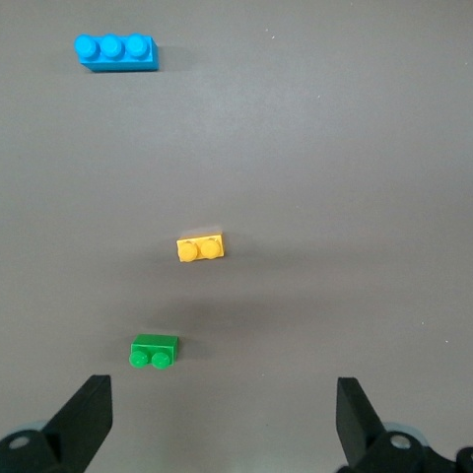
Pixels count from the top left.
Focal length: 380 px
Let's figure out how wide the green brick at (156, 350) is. 6.5 cm.
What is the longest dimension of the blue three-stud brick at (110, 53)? 9.8 cm.
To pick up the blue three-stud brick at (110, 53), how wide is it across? 4.7 cm.
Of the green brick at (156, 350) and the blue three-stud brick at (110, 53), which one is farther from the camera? The green brick.
